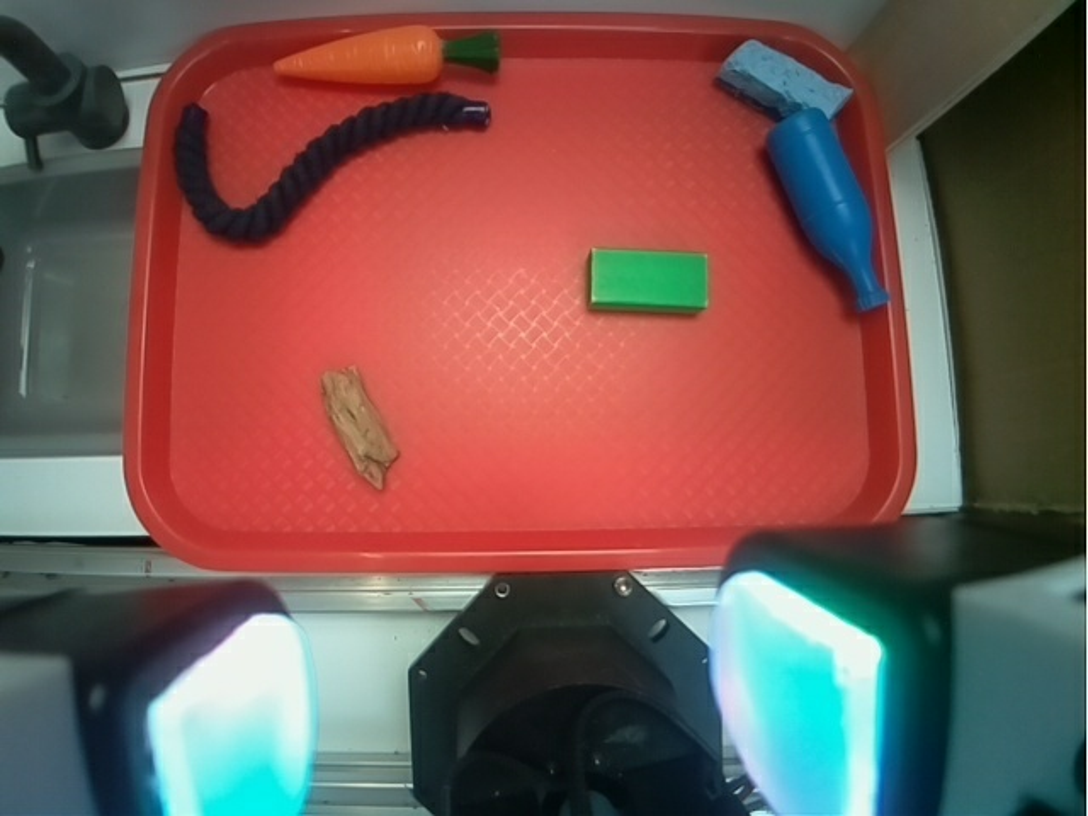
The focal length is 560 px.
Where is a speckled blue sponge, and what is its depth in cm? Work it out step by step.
Location: (781, 77)
Opposite edges: (730, 57), (836, 114)
Apparent span = √((836 - 730)² + (114 - 57)²) = 120 px
Physical span ≈ 6.6 cm
Depth = focal length × physical span / apparent span = 560 × 6.6 / 120 = 30.8 cm
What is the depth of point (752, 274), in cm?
30.7
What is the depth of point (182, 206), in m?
0.307
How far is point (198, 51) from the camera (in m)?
0.306
